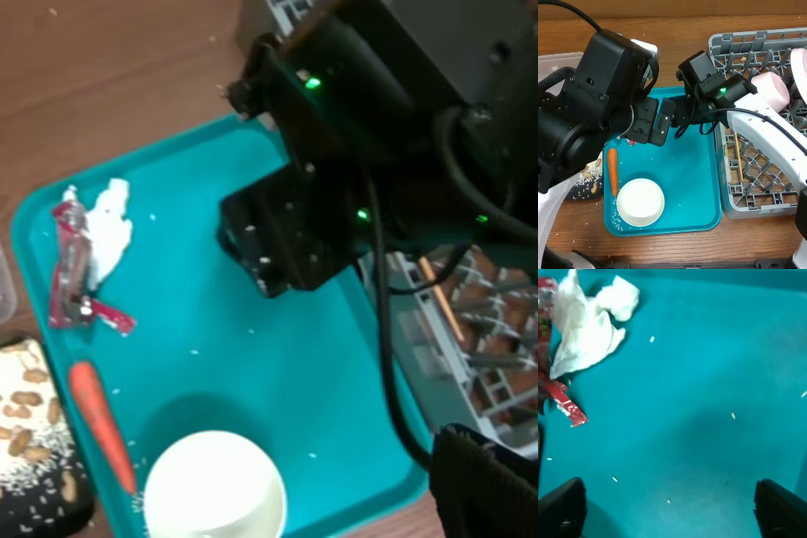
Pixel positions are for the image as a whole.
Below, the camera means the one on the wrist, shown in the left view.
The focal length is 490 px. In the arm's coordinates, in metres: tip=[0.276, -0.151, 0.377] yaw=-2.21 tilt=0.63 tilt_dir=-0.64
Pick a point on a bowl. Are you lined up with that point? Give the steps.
Bowl: at (215, 486)
Spot straight below the gripper: (198, 374)
Gap right in the picture ~ 0.016 m
Gap up in the picture ~ -0.093 m
Picture right, in the arm's axes = (cos(yaw), sin(yaw)) = (cos(-2.21), sin(-2.21)) = (-0.597, -0.803)
Picture up, in the arm's axes = (-sin(yaw), cos(yaw)) = (0.803, -0.597)
Move = gap right * picture right + gap up * picture up = 0.016 * (-0.597, -0.803) + (-0.093) * (0.803, -0.597) = (-0.084, 0.043) m
New position = tip + move = (0.276, -0.151) + (-0.084, 0.043) = (0.192, -0.108) m
Distance to move = sqrt((-0.084)**2 + 0.043**2) = 0.094 m
Lined up (within 0.02 m)? 0.094 >= 0.02, so no
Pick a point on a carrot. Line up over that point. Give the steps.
Carrot: at (102, 426)
Spot straight below the gripper: (198, 374)
Gap right in the picture ~ -0.088 m
Gap up in the picture ~ -0.046 m
Picture right, in the arm's axes = (cos(yaw), sin(yaw)) = (cos(-2.21), sin(-2.21)) = (-0.597, -0.803)
Picture up, in the arm's axes = (-sin(yaw), cos(yaw)) = (0.803, -0.597)
Move = gap right * picture right + gap up * picture up = -0.088 * (-0.597, -0.803) + (-0.046) * (0.803, -0.597) = (0.016, 0.098) m
New position = tip + move = (0.276, -0.151) + (0.016, 0.098) = (0.292, -0.053) m
Distance to move = sqrt(0.016**2 + 0.098**2) = 0.099 m
Lined up already (within 0.02 m)? 0.099 >= 0.02, so no
